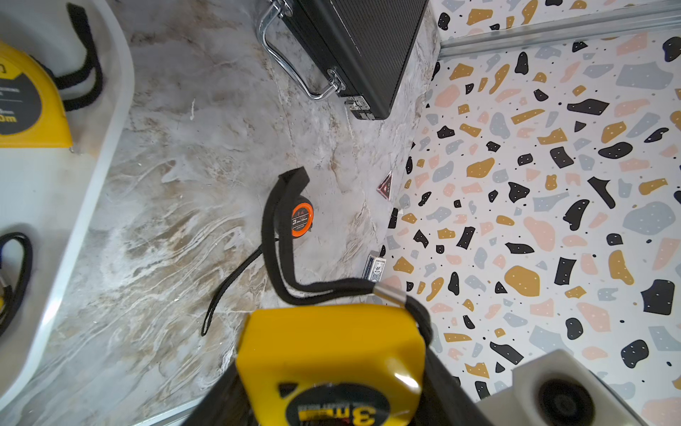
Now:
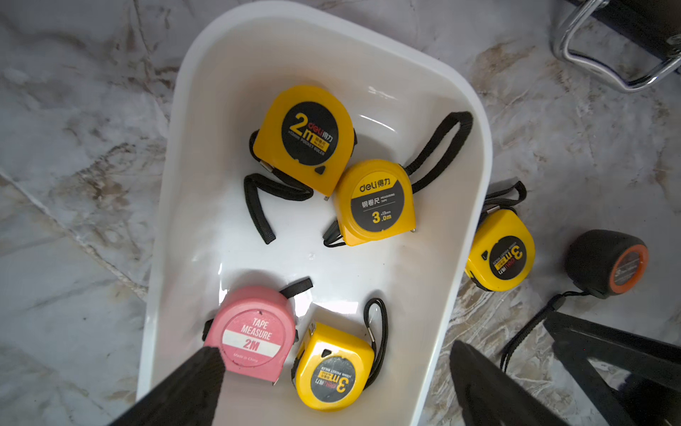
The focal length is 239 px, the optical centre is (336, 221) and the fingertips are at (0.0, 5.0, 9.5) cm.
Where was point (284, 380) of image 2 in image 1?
out of view
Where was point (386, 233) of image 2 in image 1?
[11, 140]
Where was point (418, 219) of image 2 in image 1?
[77, 137]
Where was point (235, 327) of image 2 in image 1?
out of view
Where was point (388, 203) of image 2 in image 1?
[6, 99]
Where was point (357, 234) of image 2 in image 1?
out of view
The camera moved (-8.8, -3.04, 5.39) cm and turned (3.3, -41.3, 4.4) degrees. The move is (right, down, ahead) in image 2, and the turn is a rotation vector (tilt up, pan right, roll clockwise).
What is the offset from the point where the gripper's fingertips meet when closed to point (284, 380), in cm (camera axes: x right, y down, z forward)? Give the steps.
In image 1: out of view, so can't triangulate
Depth ≈ 19.9 cm
Right of the camera ≈ -4.3 cm
Down from the camera ≈ 12.3 cm
From the fingertips = (right, down, depth) − fingertips = (-4.3, 12.3, 19.9) − (0.0, 5.0, 9.5) = (-4.3, 7.3, 10.4) cm
Would closing now pinch that exact spot? no
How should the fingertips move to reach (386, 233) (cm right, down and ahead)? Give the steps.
In image 1: (11, 140)
Lens distortion: small
Without the rotation = (11, 140) rotated by (-3.3, 41.3, -4.4) degrees = (282, 194)
Parallax in x = 282 − 386 = -104 px
Pixels from centre = 282 − 336 = -54 px
Depth = (focal length × move right − pixels from centre × move ahead) / parallax = (239 × (-8.8) − (-54) × 5.39) / (-104) = (-2103.2 − (-291.06)) / (-104) = -1812.14 / (-104) = 17.4 cm
Right of the camera = (x − centre x) × depth / focal length = (386 − 336) × 17.4 / 239 = 3.6 cm
Down from the camera = (y − centre y) × depth / focal length = (233 − 221) × 17.4 / 239 = 0.9 cm
From the fingertips = (right, down, depth) − fingertips = (3.6, 0.9, 17.4) − (0.0, 5.0, 9.5) = (3.6, -4.1, 7.9) cm
Would closing now pinch that exact spot? no
